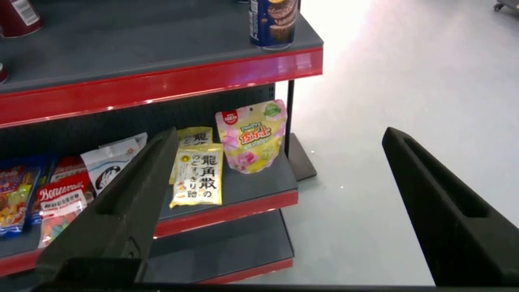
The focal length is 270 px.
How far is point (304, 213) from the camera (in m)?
1.304
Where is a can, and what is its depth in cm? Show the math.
Location: (272, 13)
Edge pixels: (250, 24), (295, 24)
Size in the image = 295 - 250 = 45 px
True size: about 6.3 cm
Depth = focal length * true size / size in the image = 270 * 6.3 / 45 = 37.8 cm
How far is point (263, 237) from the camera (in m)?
1.040
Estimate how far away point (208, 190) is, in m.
0.711
